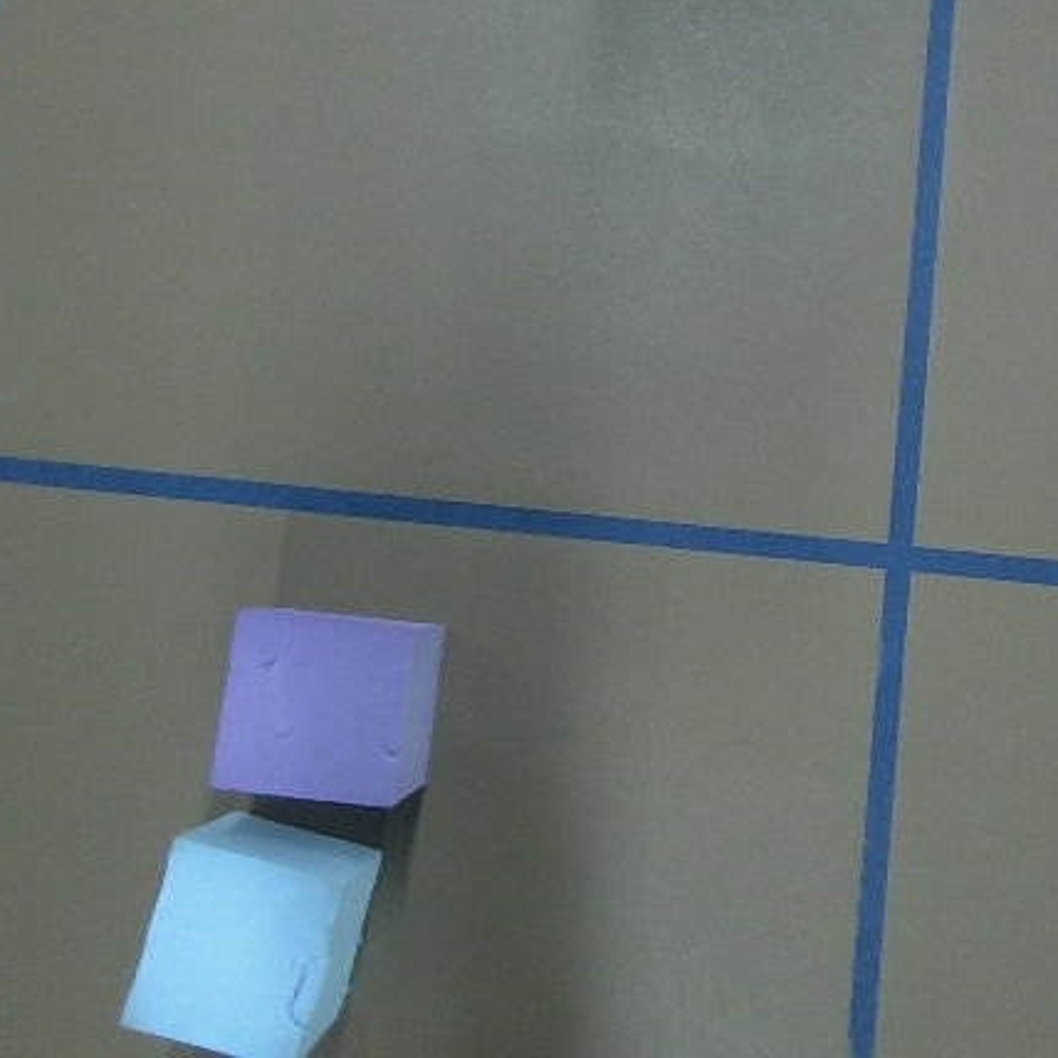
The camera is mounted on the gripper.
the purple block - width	70 millimetres
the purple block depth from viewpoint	380 millimetres
